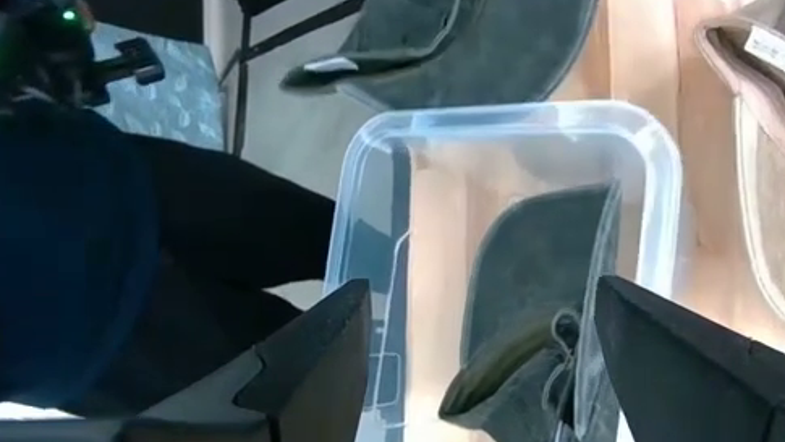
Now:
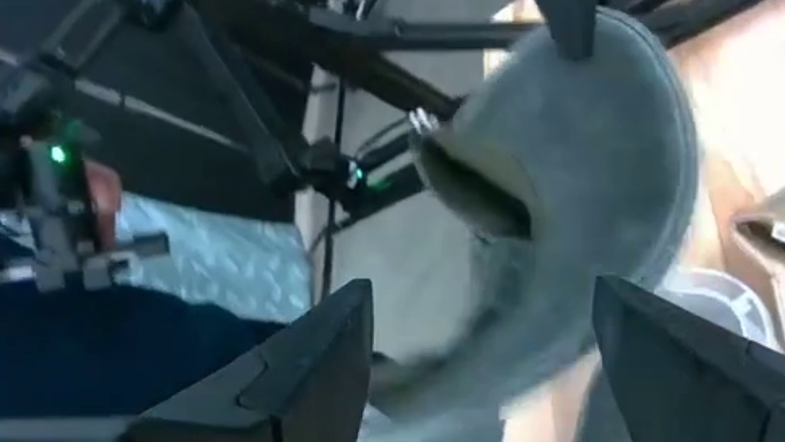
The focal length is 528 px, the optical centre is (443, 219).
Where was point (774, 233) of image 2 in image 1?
[747, 45]
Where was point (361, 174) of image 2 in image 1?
out of view
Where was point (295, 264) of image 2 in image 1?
[205, 89]
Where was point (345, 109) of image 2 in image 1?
out of view
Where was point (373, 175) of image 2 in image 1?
out of view
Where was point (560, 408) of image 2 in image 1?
[474, 239]
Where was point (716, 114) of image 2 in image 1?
out of view
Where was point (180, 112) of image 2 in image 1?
out of view
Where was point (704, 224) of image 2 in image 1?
[663, 38]
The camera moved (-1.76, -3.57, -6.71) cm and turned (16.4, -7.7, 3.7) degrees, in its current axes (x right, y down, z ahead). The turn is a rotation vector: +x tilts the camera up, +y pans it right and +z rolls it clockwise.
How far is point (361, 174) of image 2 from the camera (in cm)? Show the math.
Same point in image 1: out of view, so can't triangulate
Estimated depth ≈ 78.1 cm
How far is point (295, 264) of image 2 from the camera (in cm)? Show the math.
Same point in image 1: (205, 89)
Lens distortion: small
Corrected for the turn = (205, 89) rotated by (-16.4, 7.7, -3.7) degrees = (288, 258)
Shift in x = 288 - 295 = -7 px, too small to triangulate
Estimated depth ≈ 253.1 cm
